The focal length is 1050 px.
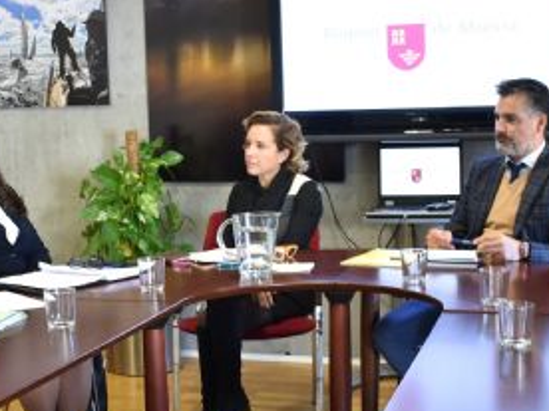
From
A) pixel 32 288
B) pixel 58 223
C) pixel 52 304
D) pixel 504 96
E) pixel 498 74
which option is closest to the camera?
pixel 52 304

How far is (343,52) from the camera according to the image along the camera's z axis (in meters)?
4.90

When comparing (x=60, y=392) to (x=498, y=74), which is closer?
(x=60, y=392)

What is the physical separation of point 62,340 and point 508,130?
1884mm

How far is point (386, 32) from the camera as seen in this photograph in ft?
15.9

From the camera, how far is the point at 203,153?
209 inches

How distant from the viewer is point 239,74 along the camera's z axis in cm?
521

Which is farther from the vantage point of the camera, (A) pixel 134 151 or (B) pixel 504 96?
(A) pixel 134 151

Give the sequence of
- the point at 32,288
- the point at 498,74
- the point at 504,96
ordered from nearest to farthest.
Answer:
the point at 32,288 → the point at 504,96 → the point at 498,74

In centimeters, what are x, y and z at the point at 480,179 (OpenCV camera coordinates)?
(74, -9, 382)

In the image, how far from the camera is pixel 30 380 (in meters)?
1.99

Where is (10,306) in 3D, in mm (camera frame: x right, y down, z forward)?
(-677, 261, 2673)

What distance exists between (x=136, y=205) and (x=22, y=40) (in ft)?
4.05

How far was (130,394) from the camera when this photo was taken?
478 cm

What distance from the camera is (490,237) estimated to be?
10.7 ft

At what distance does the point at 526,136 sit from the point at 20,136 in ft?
9.72

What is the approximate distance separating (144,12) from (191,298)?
2760mm

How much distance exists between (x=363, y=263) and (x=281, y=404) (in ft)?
4.67

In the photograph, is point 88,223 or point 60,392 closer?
point 60,392

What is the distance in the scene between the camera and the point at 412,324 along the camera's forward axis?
3.60 metres

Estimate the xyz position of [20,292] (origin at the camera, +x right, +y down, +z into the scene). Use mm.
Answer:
(-737, 254, 3022)

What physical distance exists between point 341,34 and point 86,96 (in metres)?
1.42

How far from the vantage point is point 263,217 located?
3.28m
